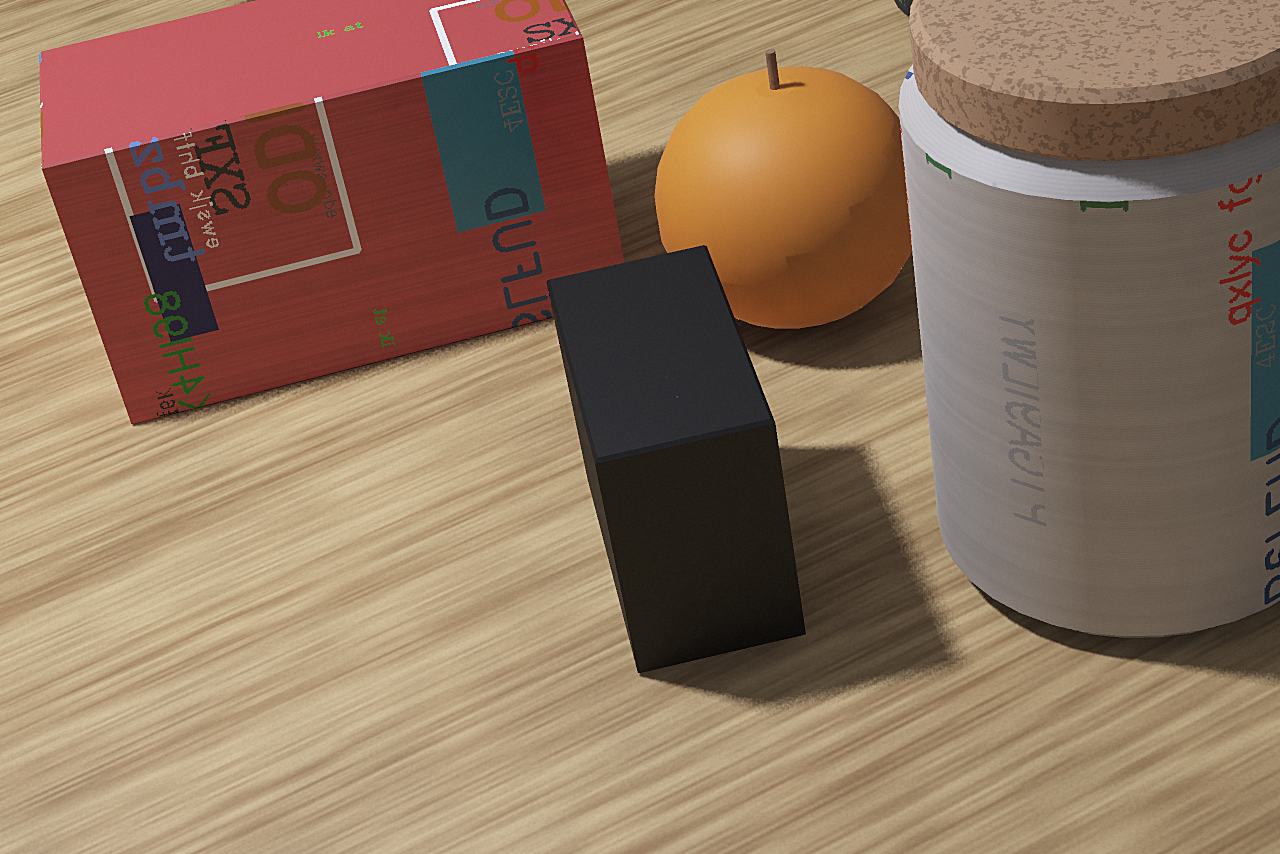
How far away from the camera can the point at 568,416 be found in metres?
0.577

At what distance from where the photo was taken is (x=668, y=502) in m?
0.470

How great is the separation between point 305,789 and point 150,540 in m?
0.105

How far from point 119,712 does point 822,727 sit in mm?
159

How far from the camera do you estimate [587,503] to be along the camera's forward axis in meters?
0.547

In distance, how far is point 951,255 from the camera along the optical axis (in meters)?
0.443

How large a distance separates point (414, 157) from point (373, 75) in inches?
0.92

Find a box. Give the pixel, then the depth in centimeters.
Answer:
[321,185], 57.7 centimeters

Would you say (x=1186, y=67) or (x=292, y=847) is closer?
(x=1186, y=67)

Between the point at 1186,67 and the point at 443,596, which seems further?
the point at 443,596

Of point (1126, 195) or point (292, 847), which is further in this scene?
point (292, 847)

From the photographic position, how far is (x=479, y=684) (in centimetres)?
50.1

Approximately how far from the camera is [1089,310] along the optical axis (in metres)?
0.427

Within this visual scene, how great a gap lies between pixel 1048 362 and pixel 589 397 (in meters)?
0.098

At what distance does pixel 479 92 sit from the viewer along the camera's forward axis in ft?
1.877

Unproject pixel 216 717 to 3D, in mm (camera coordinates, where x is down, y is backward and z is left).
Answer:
(64, -505, 94)

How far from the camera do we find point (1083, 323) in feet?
1.409

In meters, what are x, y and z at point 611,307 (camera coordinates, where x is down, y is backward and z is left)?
(-0.026, -0.505, 0.006)
